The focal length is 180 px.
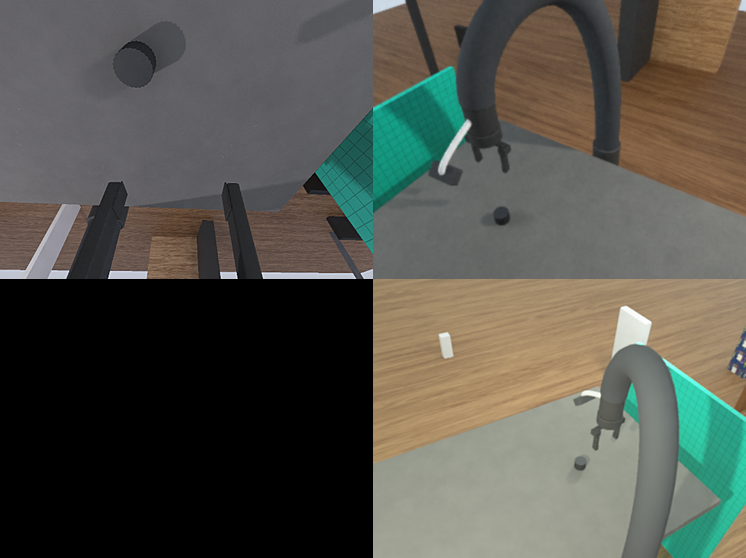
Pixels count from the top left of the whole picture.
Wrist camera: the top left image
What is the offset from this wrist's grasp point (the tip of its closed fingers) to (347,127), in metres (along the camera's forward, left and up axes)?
(0.134, -0.254, 0.056)

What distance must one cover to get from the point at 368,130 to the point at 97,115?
23.22 inches

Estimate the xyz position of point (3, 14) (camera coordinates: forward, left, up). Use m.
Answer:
(0.172, 0.178, 0.122)

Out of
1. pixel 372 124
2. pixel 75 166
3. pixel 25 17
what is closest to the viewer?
pixel 25 17

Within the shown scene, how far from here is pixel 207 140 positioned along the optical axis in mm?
282

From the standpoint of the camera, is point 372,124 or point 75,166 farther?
point 372,124

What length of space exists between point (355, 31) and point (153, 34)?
211 millimetres

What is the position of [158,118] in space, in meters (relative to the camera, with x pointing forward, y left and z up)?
(0.253, 0.040, 0.030)

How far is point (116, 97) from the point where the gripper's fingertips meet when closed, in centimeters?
15.7

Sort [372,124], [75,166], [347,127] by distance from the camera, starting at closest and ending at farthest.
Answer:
[347,127] → [75,166] → [372,124]

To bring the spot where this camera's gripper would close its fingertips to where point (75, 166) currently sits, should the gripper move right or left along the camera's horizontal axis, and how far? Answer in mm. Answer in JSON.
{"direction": "left", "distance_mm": 191}

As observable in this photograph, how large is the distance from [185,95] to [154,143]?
9.9cm

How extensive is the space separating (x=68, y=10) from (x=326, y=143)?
388 mm

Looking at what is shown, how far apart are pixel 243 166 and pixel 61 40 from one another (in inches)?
12.41

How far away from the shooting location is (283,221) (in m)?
2.233

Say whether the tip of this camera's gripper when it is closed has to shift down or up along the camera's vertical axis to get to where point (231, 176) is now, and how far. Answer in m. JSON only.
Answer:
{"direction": "down", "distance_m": 0.034}

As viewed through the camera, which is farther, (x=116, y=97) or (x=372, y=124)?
(x=372, y=124)

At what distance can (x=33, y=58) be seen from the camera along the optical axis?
19.8 centimetres

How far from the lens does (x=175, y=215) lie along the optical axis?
2093 millimetres

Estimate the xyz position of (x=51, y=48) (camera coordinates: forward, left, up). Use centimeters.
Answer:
(19.1, 14.7, 9.9)

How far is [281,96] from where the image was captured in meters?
0.232

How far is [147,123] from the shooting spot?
258 mm

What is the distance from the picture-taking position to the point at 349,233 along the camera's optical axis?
1998mm

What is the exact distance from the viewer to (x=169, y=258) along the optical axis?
2.284 meters

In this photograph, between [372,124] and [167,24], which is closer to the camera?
[167,24]

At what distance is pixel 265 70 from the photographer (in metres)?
0.210

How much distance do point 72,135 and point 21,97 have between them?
0.248ft
